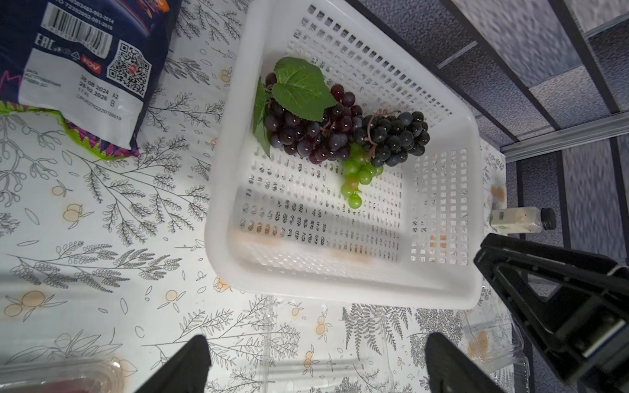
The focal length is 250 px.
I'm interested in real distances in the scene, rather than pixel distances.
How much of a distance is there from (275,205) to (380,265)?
18.2 centimetres

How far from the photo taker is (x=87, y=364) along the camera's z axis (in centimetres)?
19.3

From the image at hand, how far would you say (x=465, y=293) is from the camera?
0.31 m

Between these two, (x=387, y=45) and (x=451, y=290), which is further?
(x=451, y=290)

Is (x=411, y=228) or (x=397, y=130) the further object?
(x=411, y=228)

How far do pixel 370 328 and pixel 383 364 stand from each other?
0.180ft

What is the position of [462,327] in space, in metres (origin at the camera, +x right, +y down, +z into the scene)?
(0.280, 0.233, 0.471)

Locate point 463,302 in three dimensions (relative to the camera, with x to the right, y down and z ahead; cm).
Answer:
(17.8, 11.9, 29.8)

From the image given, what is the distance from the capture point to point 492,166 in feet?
2.07

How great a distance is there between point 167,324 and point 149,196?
110mm

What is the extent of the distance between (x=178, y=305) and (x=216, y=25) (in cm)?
28.4

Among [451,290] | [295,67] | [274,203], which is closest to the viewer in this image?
[295,67]

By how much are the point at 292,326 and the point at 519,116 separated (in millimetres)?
674

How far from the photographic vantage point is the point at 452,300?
28.8 cm

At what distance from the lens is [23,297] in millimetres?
181

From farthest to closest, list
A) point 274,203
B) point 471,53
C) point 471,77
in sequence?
1. point 471,77
2. point 471,53
3. point 274,203

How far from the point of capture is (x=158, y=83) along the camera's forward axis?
0.25 m

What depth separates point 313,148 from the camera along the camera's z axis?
30.7cm

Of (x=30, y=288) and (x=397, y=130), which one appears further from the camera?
(x=397, y=130)

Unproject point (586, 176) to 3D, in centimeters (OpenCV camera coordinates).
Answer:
(63.5, -4.3, 58.7)

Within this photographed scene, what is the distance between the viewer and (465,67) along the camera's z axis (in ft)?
1.59

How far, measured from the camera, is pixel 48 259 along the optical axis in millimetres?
190

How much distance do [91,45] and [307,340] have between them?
33.3cm
